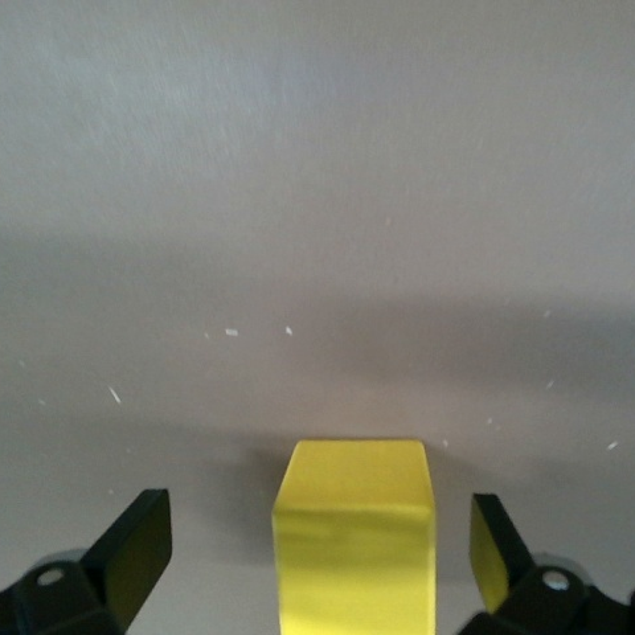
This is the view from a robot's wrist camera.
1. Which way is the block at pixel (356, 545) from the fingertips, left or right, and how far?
Right by 10 mm
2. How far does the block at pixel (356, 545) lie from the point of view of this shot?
152 mm
